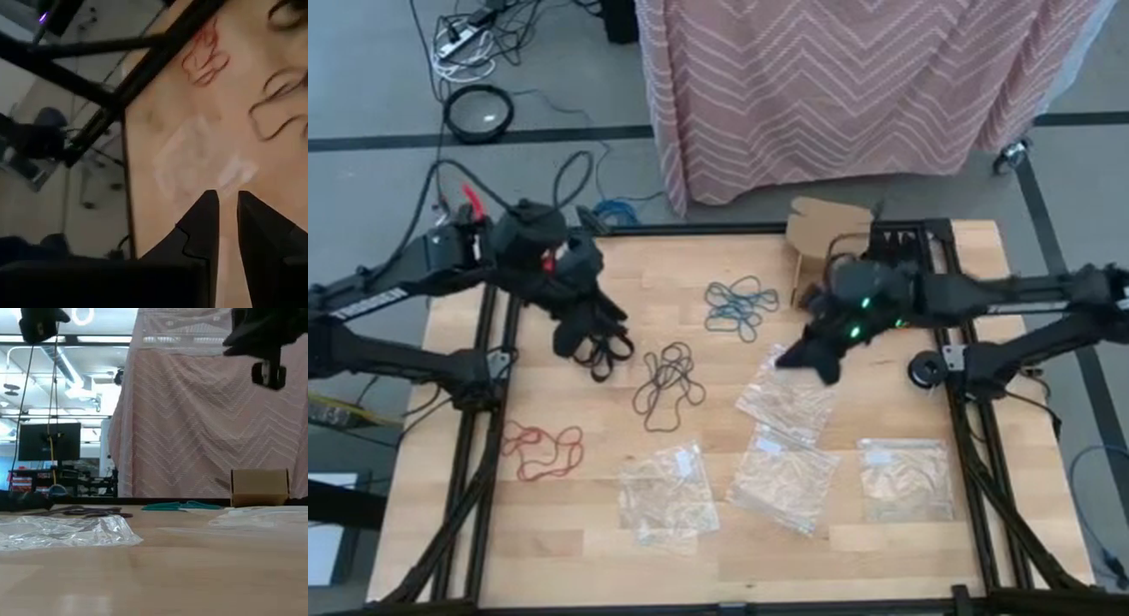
<question>So how far is the spot at pixel (x=81, y=58) from the bag located at (x=201, y=162) (centimeters)?</question>
<answer>35.3 cm</answer>
<question>So how far is the spot at pixel (x=223, y=275) from the spot at pixel (x=45, y=219) (centimeters)?</question>
<answer>280.2 cm</answer>
<question>So how far is the spot at pixel (x=301, y=89) from the spot at pixel (x=10, y=38) (centimeters)?</question>
<answer>52.7 cm</answer>
<question>So how far is the spot at pixel (x=146, y=216) from the spot at pixel (x=191, y=134) (centimeters)?</question>
<answer>16.8 cm</answer>
<question>Can you tell if the bag located at (x=201, y=162) is more than 90 cm away from the camera? Return a boolean.</question>
<answer>false</answer>
<question>i need the depth for the spot at pixel (x=191, y=134)
Answer in centimeters.</question>
<answer>48.1 cm</answer>
<question>In terms of distance from the camera, does the spot at pixel (x=223, y=275) exceed the spot at pixel (x=10, y=38)? Return a boolean.</question>
<answer>false</answer>
